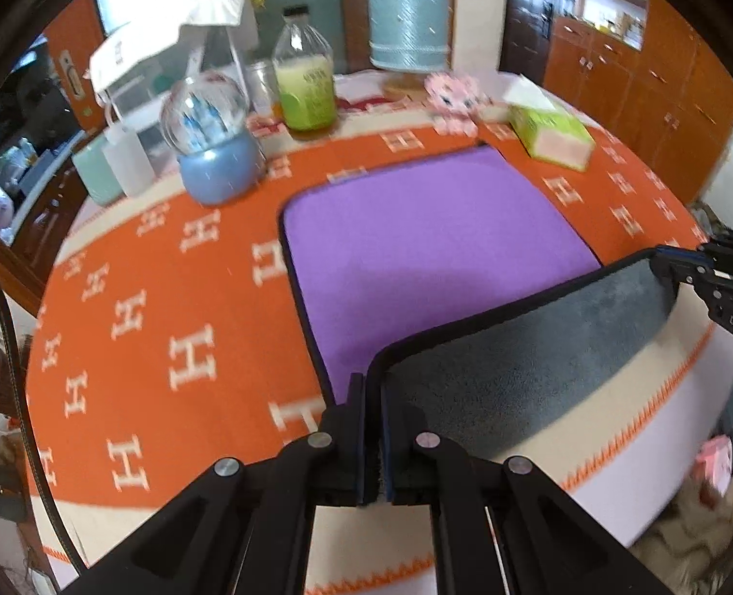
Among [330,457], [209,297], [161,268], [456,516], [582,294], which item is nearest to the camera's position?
[456,516]

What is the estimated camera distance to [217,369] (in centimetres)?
20.3

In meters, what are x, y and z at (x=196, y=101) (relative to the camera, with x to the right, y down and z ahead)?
(-0.172, -0.201, 0.217)

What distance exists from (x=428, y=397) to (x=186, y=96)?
1.092 feet

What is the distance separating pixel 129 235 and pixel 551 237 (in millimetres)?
503

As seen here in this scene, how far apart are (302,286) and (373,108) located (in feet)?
1.210

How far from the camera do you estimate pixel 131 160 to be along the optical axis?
309 millimetres

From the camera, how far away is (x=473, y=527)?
0.042m

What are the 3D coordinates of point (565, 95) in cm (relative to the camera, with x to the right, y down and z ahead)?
(138.2, -142.1, 135.9)

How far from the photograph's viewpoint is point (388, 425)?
7.9 cm

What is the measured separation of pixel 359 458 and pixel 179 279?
0.863 feet

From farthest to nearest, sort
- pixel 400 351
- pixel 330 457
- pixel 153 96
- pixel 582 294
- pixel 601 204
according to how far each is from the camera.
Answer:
pixel 153 96
pixel 601 204
pixel 582 294
pixel 400 351
pixel 330 457

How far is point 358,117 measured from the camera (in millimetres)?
404

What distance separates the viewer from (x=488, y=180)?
0.294m

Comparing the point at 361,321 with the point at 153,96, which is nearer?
the point at 361,321

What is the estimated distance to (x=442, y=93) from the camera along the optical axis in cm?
32.8

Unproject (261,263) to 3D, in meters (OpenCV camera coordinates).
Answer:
(-0.094, -0.031, 0.254)

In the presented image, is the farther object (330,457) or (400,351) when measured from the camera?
(400,351)

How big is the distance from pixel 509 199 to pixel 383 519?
1.014 ft

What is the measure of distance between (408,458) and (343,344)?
0.458ft

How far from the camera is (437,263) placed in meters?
0.238

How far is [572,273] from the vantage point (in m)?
0.228
